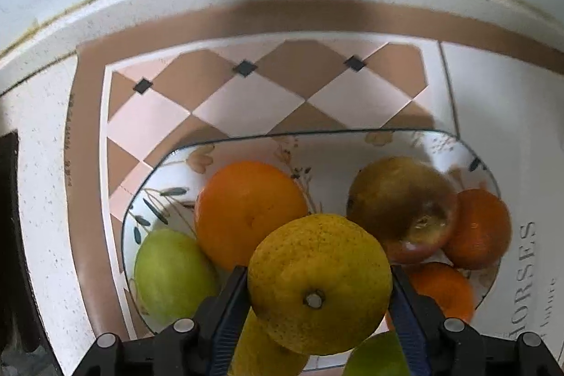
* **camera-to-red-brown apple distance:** 13.7 centimeters
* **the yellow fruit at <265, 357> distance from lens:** 12.6 centimeters
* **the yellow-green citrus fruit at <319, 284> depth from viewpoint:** 9.1 centimeters
